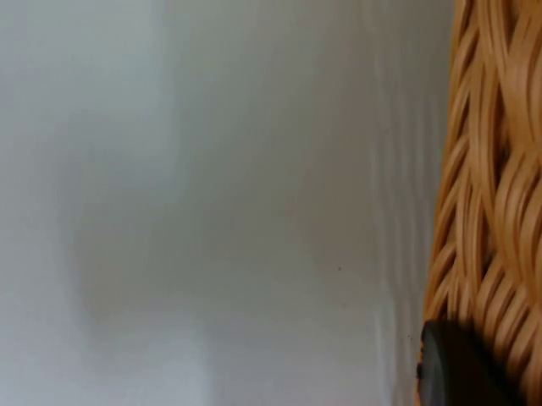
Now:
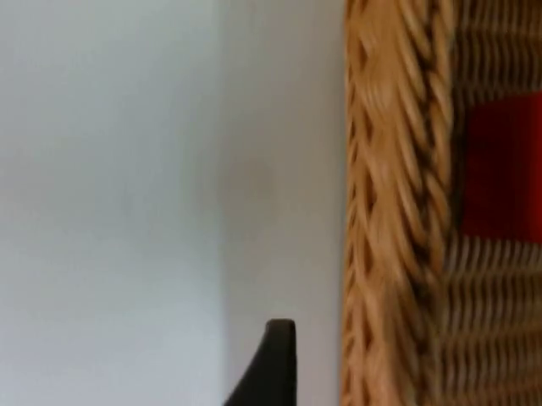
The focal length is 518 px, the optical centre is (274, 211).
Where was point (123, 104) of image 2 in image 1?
[54, 18]
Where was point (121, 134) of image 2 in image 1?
[55, 63]
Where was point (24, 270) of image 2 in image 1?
out of view
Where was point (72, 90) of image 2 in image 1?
out of view
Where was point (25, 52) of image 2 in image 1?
out of view
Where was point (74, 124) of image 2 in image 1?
out of view
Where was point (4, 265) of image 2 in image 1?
out of view
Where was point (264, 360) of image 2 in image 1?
on the gripper
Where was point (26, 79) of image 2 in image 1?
out of view
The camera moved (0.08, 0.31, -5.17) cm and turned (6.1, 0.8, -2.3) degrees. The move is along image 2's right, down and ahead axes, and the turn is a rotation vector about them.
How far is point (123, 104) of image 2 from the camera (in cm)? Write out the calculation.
Match in image 1: (54, 18)
Lens distortion: small
Without the rotation = (54, 18) rotated by (-6.1, -0.8, 2.3) degrees = (60, 69)
Disparity in x = 60 − 123 = -63 px
Pixels from centre = 60 − 274 = -214 px
Depth = (focal length × move right − pixels from centre × move ahead) / disparity = (518 × 0.08 − (-214) × (-5.17)) / (-63) = (41.44 − 1106.38) / (-63) = -1064.94 / (-63) = 16.9 cm
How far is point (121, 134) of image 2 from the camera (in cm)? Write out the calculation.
Match in image 1: (55, 63)
Lens distortion: small
Without the rotation = (55, 63) rotated by (-6.1, -0.8, 2.3) degrees = (57, 112)
Disparity in x = 57 − 121 = -64 px
Pixels from centre = 57 − 274 = -217 px
Depth = (focal length × move right − pixels from centre × move ahead) / disparity = (518 × 0.08 − (-217) × (-5.17)) / (-64) = (41.44 − 1121.89) / (-64) = -1080.45 / (-64) = 16.9 cm
